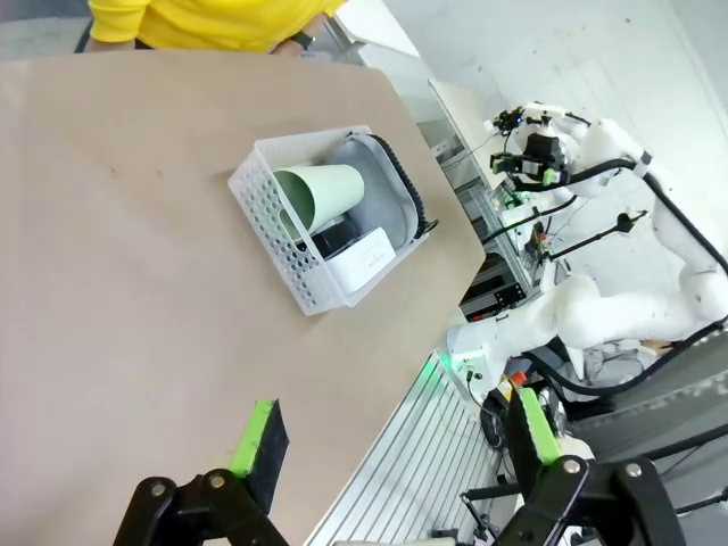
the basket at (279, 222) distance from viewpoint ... 17.9 in
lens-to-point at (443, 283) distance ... 32.3 in
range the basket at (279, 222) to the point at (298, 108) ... 11.7 in
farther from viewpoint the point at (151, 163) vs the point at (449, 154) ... The point at (449, 154)
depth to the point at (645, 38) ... 70.3 in
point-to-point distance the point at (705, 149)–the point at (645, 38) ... 30.8 in
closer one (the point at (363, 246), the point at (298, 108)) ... The point at (363, 246)
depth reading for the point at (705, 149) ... 71.7 in
